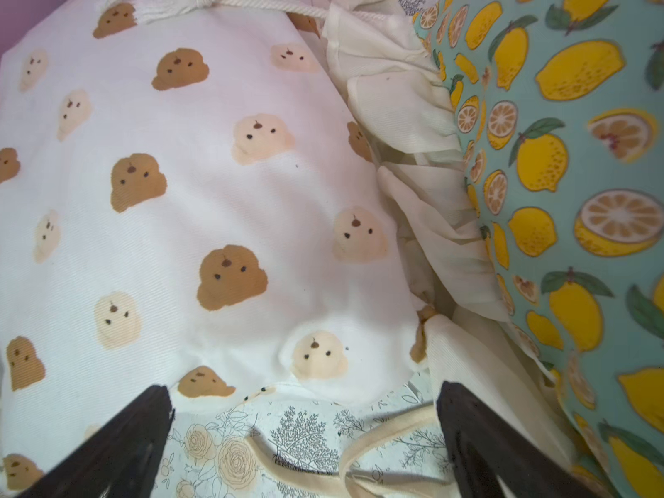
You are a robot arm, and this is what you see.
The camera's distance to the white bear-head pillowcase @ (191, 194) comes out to 6.4 inches.
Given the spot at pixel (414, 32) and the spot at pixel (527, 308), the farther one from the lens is the spot at pixel (414, 32).
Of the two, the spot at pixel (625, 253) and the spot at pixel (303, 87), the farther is the spot at pixel (303, 87).
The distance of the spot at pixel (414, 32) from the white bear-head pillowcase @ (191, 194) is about 8.7 inches.
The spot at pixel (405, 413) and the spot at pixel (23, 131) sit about 14.6 inches from each other.
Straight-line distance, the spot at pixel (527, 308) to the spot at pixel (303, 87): 7.2 inches.
